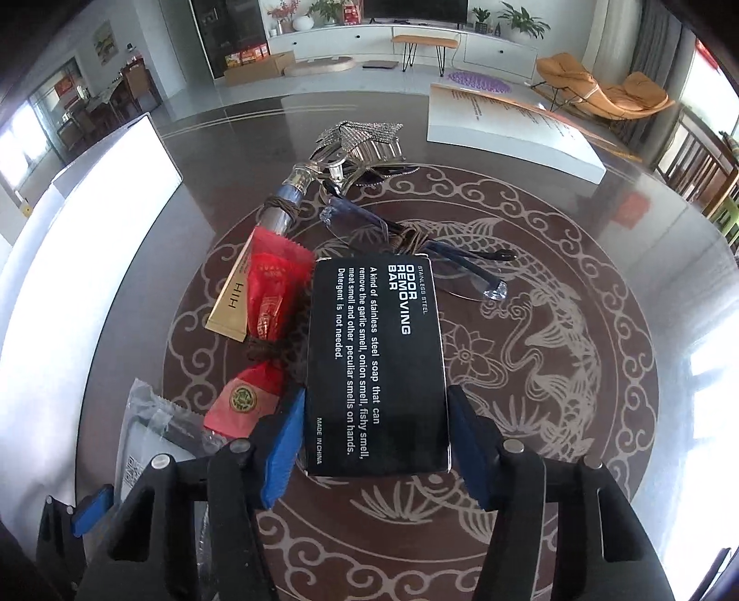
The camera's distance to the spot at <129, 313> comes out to 17.3 centimetres.
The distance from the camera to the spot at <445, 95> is 25.3 centimetres.
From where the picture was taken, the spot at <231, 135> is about 28.4 centimetres away.
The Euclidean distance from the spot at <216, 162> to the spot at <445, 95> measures 27.7 centimetres.
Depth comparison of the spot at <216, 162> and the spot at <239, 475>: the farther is the spot at <216, 162>.
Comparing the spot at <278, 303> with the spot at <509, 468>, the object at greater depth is the spot at <278, 303>.
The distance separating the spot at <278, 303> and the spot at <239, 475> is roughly 9.9 centimetres.
